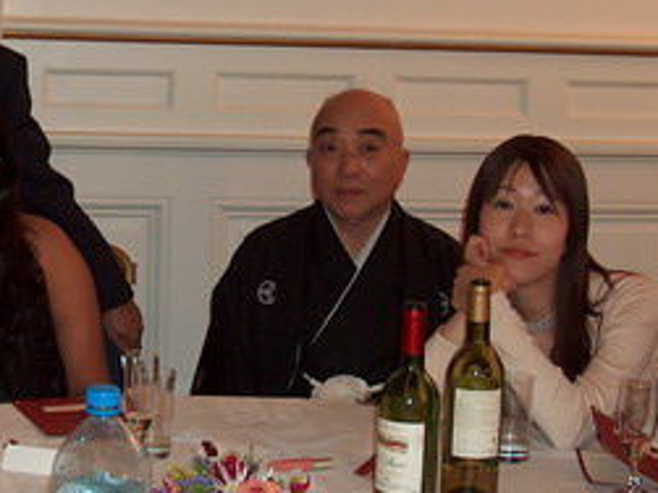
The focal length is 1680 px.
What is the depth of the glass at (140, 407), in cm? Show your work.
Edge pixels: (146, 354), (144, 451)
True size ≈ 13.9 cm
Apparent size = √((146 - 144)² + (451 - 354)²) = 97 px
Depth = focal length × true size / apparent size = 1680 × 13.9 / 97 = 240.7 cm
